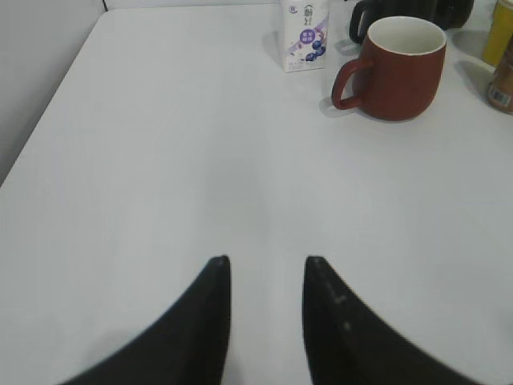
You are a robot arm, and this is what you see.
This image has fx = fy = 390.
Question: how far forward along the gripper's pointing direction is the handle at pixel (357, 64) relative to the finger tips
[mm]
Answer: 318 millimeters

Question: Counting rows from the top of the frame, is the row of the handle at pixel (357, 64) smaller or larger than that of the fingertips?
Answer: smaller

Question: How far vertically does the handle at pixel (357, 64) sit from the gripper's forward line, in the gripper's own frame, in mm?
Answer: up 39 millimeters

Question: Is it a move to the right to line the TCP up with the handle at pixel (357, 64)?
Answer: yep

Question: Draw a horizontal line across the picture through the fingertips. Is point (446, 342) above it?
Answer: nope

